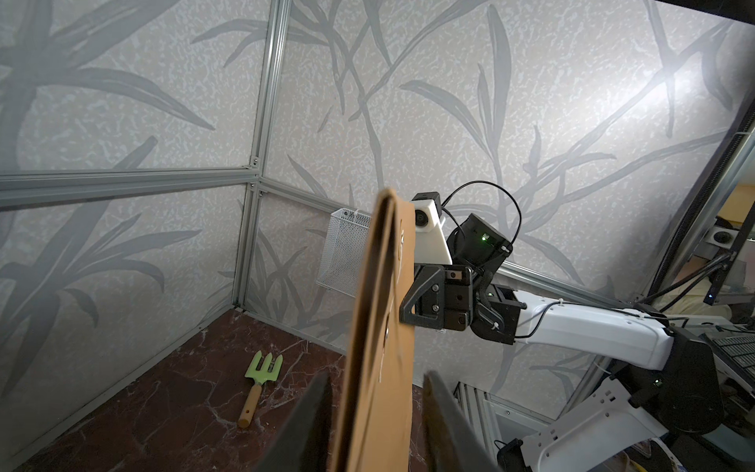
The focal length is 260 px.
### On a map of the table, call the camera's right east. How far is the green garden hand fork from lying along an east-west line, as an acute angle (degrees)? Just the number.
85

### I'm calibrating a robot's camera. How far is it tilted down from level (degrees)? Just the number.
17

